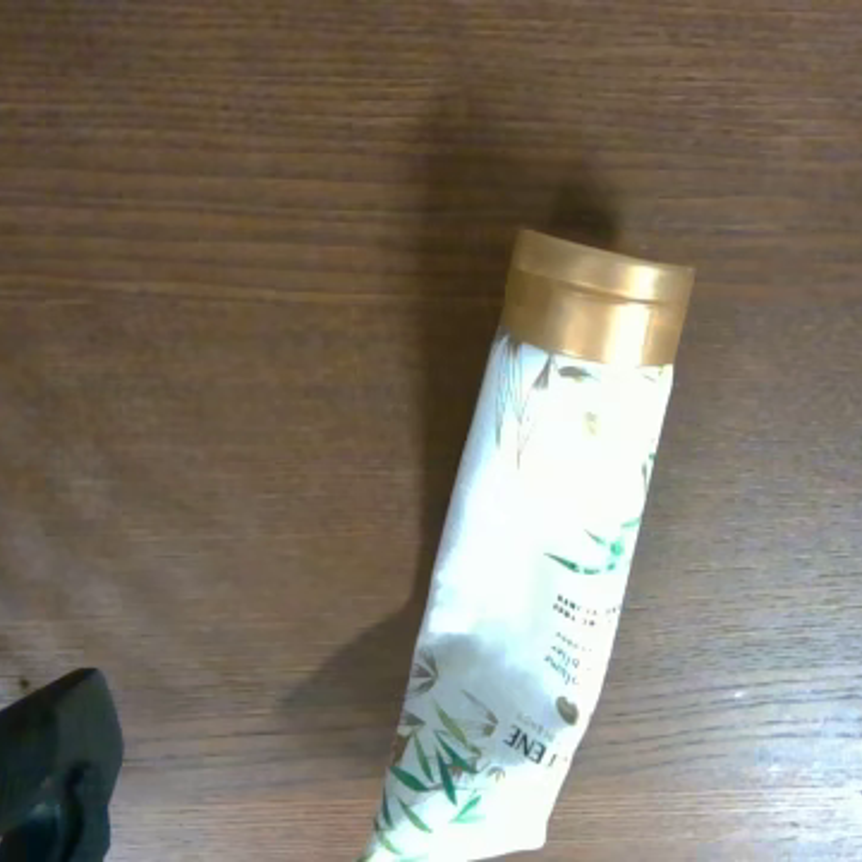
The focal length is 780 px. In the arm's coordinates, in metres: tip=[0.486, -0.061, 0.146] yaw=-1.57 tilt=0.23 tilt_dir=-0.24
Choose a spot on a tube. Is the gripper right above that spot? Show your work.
Tube: at (549, 492)
Going straight down, the gripper lands at: (479, 453)
Error right in the image ≈ 0.018 m
Error up in the image ≈ -0.007 m
Image right, in the arm's axes = (cos(yaw), sin(yaw)) = (cos(-1.57), sin(-1.57)) = (0.001, -1.000)
Image up, in the arm's axes = (-sin(yaw), cos(yaw)) = (1.000, 0.001)
Move = error right × image right + error up × image up = 0.018 × (0.001, -1.000) + (-0.007) × (1.000, 0.001) = (-0.007, -0.018) m
Target = tip + move = (0.486, -0.061) + (-0.007, -0.018) = (0.479, -0.079) m
Distance to move = √((-0.007)² + (-0.018)²) = 0.019 m
Lined up (within 0.02 m)? 0.019 < 0.02, so yes
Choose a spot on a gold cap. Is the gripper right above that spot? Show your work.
Gold cap: at (597, 300)
Going straight down, the gripper lands at: (479, 453)
Error right in the image ≈ 0.028 m
Error up in the image ≈ 0.043 m
Image right, in the arm's axes = (cos(yaw), sin(yaw)) = (cos(-1.57), sin(-1.57)) = (0.001, -1.000)
Image up, in the arm's axes = (-sin(yaw), cos(yaw)) = (1.000, 0.001)
Move = error right × image right + error up × image up = 0.028 × (0.001, -1.000) + 0.043 × (1.000, 0.001) = (0.043, -0.028) m
Target = tip + move = (0.486, -0.061) + (0.043, -0.028) = (0.529, -0.089) m
Distance to move = √(0.043² + (-0.028)²) = 0.051 m
Lined up (within 0.02 m)? 0.051 ≥ 0.02, so no
